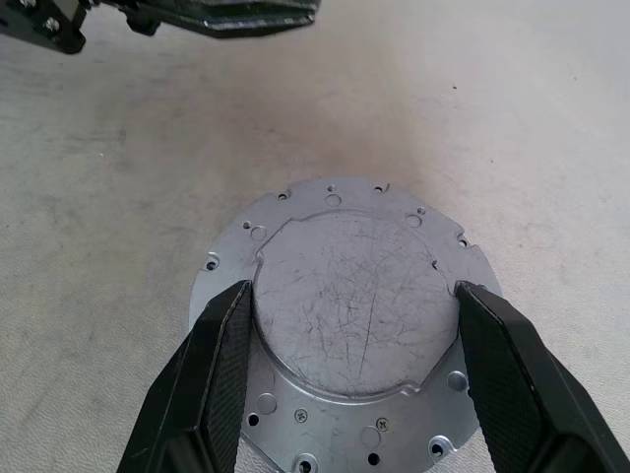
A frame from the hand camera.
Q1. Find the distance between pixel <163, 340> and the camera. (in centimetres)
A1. about 12.3 centimetres

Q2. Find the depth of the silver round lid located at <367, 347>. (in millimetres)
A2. about 93 millimetres

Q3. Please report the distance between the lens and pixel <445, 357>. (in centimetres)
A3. about 9.4 centimetres

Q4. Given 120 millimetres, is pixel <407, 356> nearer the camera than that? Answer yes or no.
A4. yes

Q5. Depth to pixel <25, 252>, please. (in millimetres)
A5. about 133 millimetres

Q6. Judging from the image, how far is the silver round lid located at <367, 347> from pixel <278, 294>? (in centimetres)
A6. about 2.6 centimetres

